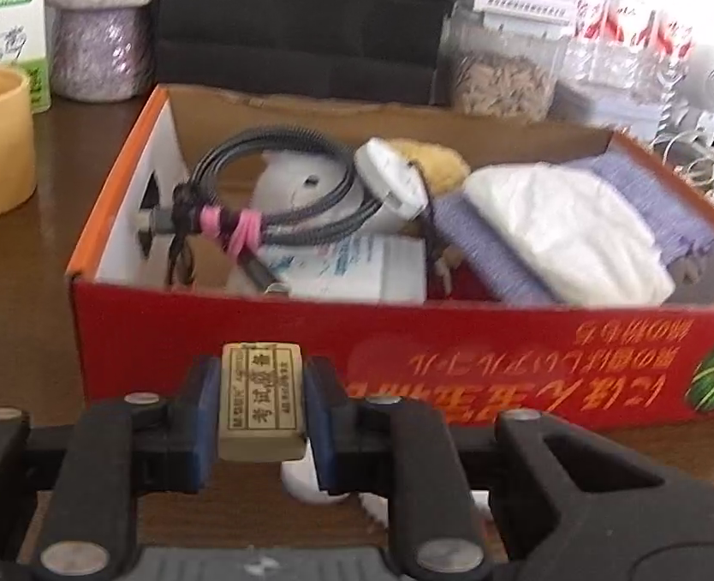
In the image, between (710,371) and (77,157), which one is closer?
(710,371)

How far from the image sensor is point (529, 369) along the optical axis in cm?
24.1

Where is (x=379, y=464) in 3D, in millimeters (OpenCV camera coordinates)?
(4, 27, 98)

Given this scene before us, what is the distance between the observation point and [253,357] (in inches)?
5.48

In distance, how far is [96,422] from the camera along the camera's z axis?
8.8 cm

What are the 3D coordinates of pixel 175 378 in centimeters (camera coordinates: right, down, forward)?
(-6.4, 3.2, 22.1)

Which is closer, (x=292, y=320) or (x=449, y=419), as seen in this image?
(x=292, y=320)

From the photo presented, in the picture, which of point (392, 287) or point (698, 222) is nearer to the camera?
point (392, 287)

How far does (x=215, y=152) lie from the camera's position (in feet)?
0.992

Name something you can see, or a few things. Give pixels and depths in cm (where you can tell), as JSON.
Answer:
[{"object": "coiled cable", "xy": [269, 191]}, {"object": "small beige block", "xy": [262, 397], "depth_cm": 13.2}, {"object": "red cardboard box", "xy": [483, 371], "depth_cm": 23.7}]

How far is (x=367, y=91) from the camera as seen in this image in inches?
22.23

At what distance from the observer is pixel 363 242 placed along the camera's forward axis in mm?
294

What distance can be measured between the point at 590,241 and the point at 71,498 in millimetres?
275

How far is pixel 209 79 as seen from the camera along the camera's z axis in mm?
549

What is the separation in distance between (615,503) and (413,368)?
15.9cm

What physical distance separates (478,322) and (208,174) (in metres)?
0.148

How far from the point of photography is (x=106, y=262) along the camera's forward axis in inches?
8.69

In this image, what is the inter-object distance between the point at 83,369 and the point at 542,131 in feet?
1.134
